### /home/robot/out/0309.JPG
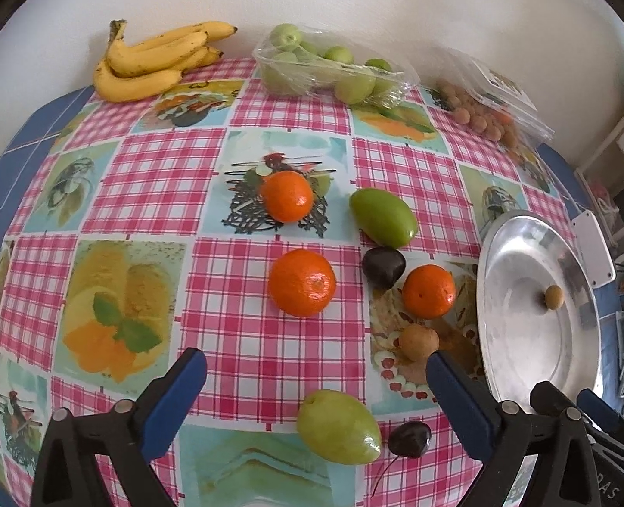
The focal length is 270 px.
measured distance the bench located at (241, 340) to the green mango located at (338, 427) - 0.081 m
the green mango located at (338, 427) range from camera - 0.114 m
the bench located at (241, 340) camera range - 0.159 m
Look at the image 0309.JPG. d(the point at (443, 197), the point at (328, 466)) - 0.249 m
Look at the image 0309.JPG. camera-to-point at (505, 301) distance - 0.195 m
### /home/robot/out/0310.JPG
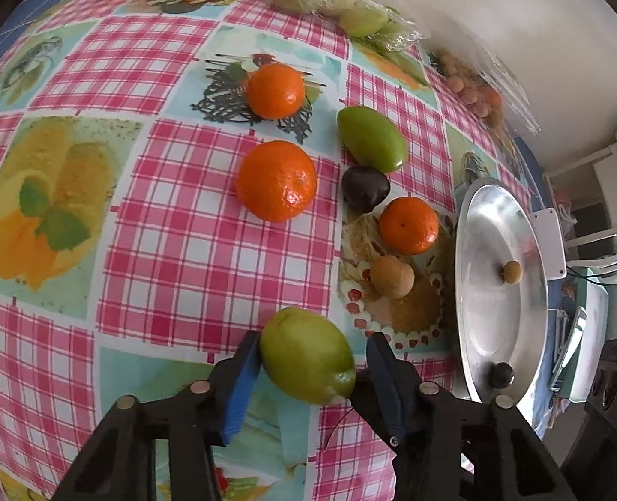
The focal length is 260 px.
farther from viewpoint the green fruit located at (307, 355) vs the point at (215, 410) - the green fruit located at (307, 355)
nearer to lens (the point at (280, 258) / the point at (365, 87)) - the point at (280, 258)
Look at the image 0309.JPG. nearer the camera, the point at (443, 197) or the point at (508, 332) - the point at (508, 332)
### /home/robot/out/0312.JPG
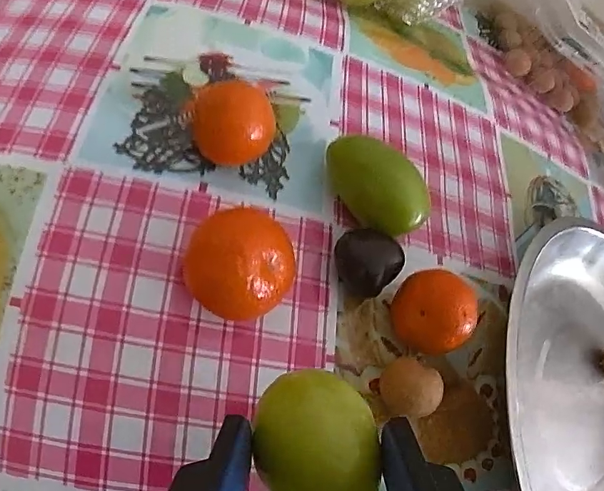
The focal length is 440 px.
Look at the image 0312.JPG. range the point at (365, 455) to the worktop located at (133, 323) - 0.098 m
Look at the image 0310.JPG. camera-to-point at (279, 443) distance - 0.115 m
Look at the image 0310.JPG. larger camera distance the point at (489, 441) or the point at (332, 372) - the point at (332, 372)
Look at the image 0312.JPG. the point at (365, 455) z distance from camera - 0.106 m
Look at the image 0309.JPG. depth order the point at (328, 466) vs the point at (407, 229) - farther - the point at (407, 229)
